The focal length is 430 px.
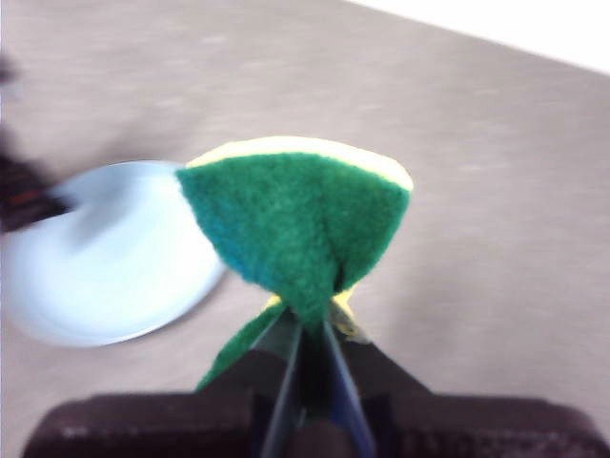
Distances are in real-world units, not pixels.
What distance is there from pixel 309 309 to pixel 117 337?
31.1cm

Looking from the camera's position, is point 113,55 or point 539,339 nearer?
point 539,339

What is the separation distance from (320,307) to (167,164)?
0.402 m

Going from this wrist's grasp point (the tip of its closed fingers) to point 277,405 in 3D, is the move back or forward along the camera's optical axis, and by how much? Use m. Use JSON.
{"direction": "back", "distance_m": 0.057}

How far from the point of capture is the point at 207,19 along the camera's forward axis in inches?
26.19

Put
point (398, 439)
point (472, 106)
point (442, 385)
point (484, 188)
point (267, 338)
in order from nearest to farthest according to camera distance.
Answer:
point (398, 439) → point (267, 338) → point (442, 385) → point (484, 188) → point (472, 106)

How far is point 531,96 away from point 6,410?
693 millimetres

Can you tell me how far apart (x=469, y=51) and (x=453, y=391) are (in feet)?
1.669

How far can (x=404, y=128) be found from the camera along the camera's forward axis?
55.6 centimetres

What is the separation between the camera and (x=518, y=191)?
19.89 inches

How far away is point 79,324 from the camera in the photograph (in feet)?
1.242

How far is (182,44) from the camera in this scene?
2.059ft

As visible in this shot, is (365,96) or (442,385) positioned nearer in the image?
(442,385)

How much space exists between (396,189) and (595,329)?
15.41 inches

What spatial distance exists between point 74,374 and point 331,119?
1.304ft

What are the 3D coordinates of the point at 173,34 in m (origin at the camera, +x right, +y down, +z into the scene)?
(-0.205, -0.285, 0.638)

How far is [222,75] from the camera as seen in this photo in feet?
1.947

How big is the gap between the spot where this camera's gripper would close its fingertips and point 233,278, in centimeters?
30.3

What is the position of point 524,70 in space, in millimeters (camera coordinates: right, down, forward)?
(311, -232, 634)

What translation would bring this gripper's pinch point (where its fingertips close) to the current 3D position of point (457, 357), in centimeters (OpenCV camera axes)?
(13.3, 9.2, 25.9)

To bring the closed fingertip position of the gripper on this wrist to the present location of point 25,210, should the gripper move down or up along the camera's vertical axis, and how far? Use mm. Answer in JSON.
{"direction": "up", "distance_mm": 40}

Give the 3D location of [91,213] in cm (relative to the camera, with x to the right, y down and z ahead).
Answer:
(-22.9, -1.5, 44.8)

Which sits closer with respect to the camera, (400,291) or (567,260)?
(400,291)

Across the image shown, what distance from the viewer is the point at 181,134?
52.9cm

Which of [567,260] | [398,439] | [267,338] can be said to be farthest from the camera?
[567,260]

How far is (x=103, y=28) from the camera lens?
63.9cm

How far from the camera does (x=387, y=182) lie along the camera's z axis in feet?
0.425
